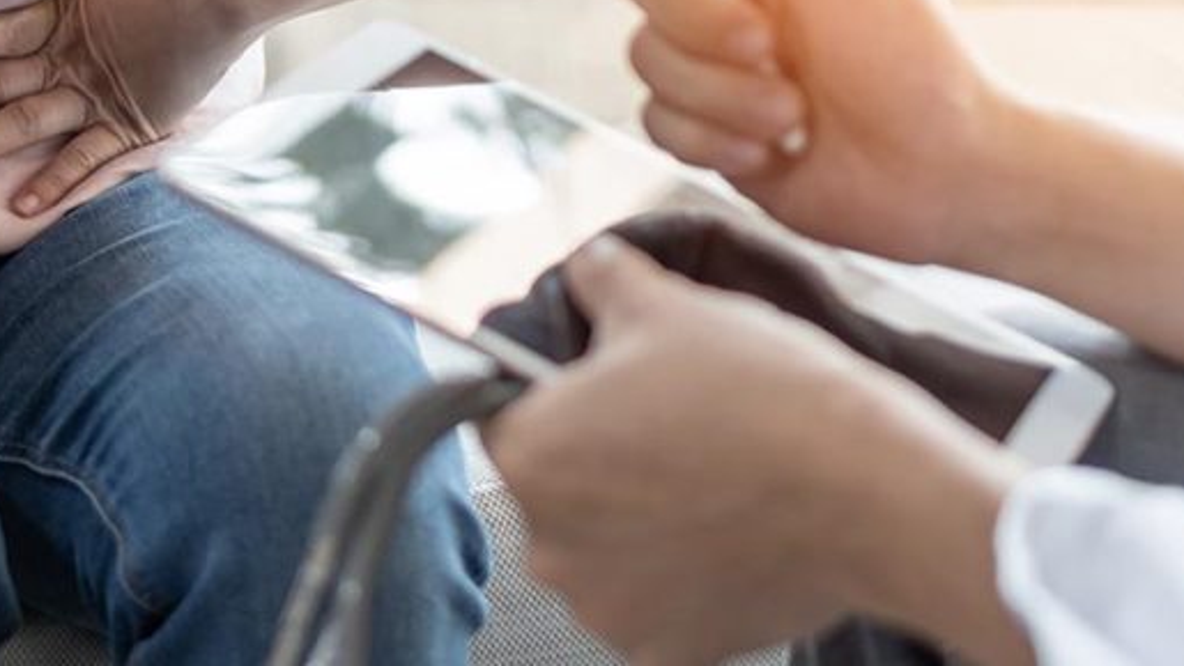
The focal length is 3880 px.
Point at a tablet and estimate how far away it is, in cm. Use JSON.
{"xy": [534, 196], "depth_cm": 101.1}
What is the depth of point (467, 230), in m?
1.003
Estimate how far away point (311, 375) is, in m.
1.076
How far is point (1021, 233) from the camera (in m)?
0.996
